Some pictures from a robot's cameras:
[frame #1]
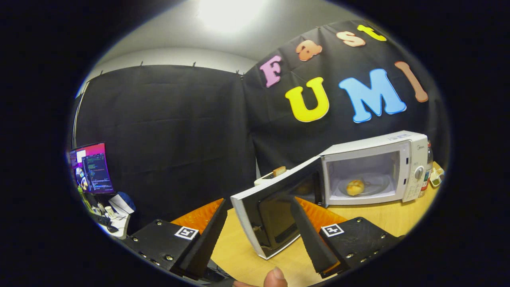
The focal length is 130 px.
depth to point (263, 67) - 1003 mm.
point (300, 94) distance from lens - 772 mm.
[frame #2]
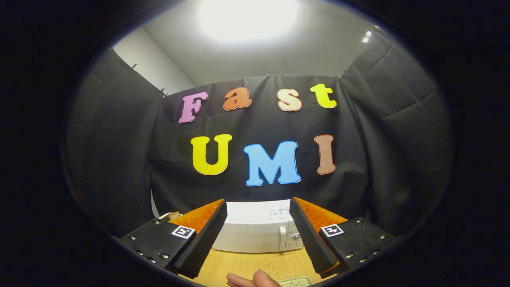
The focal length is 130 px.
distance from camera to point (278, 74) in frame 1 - 892 mm.
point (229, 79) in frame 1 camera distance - 1117 mm.
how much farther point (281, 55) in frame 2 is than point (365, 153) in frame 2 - 965 mm.
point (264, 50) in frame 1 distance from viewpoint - 1937 mm.
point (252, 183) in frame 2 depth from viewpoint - 767 mm.
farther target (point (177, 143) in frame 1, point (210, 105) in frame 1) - Point (210, 105) in frame 1.
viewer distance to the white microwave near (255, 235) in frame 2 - 381 mm.
